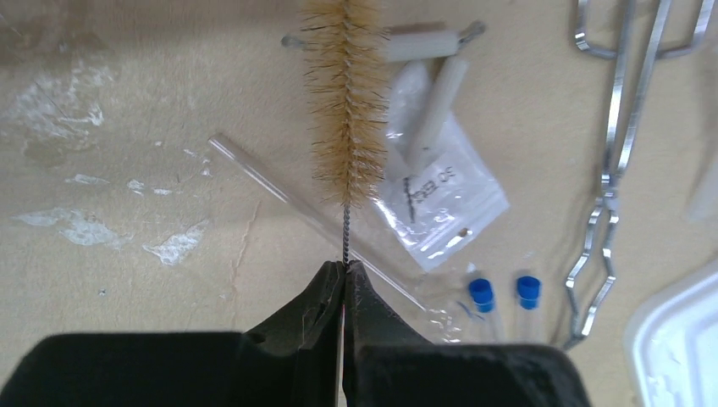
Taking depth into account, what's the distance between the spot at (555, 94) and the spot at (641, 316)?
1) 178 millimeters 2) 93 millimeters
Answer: 1
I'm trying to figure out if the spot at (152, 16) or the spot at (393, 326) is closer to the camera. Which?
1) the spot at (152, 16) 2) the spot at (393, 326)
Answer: 2
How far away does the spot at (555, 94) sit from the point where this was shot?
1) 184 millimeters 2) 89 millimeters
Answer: 1
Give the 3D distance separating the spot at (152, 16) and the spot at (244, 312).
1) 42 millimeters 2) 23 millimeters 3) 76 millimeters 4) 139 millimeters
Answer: 4
